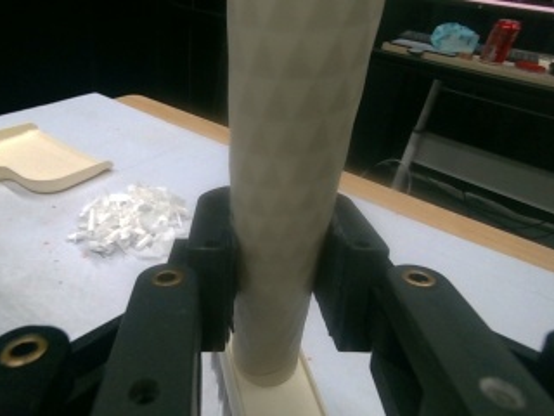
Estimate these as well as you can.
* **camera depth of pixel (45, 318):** 28 centimetres.
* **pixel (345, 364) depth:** 29 centimetres.
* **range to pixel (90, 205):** 39 centimetres.
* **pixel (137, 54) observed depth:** 159 centimetres.
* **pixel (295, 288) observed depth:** 9 centimetres.
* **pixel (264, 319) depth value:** 10 centimetres.
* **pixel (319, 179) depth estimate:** 7 centimetres.
